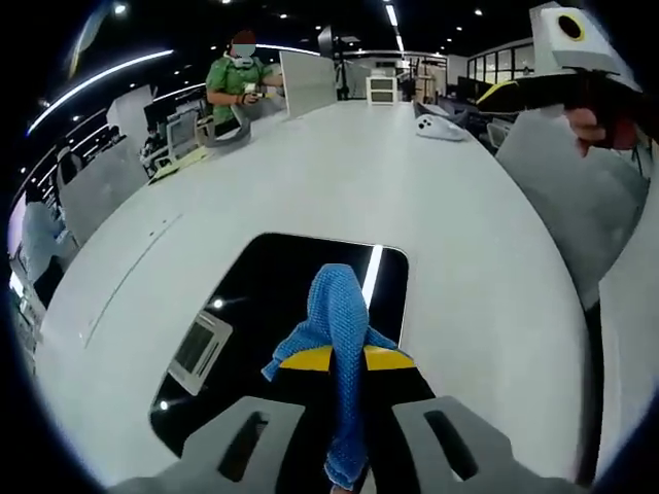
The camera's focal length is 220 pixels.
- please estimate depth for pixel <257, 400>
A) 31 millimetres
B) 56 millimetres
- B
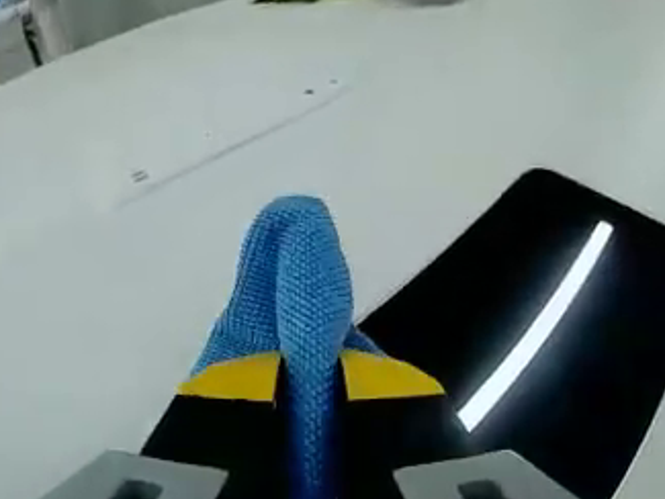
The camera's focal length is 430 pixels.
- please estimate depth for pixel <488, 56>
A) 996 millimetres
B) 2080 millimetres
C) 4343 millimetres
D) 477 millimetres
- D
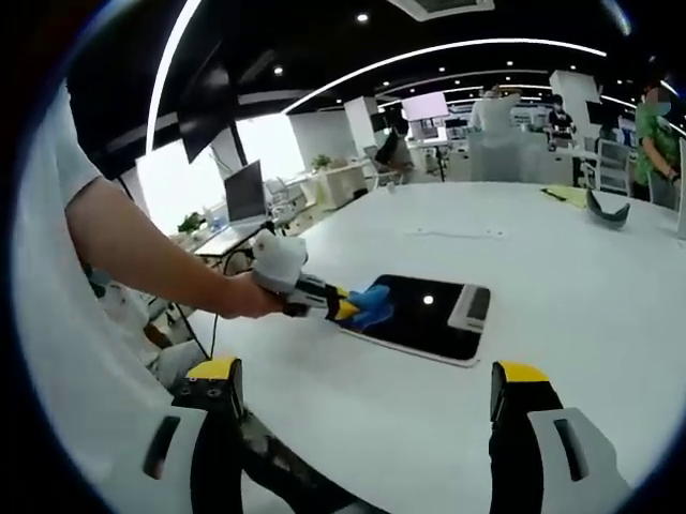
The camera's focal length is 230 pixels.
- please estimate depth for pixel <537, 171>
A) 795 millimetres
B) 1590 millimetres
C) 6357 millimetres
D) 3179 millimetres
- A
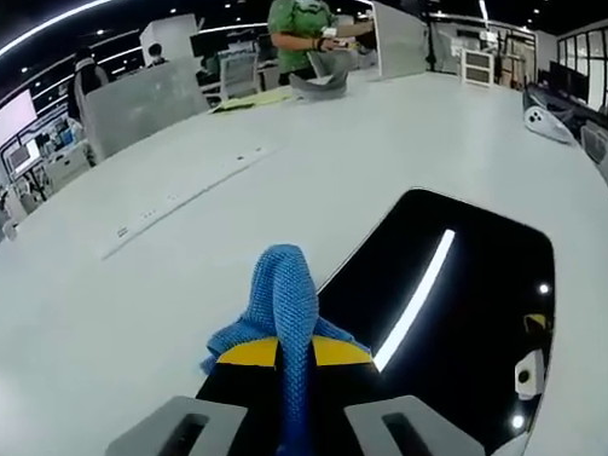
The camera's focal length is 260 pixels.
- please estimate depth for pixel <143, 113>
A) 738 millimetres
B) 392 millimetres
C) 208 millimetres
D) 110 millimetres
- A
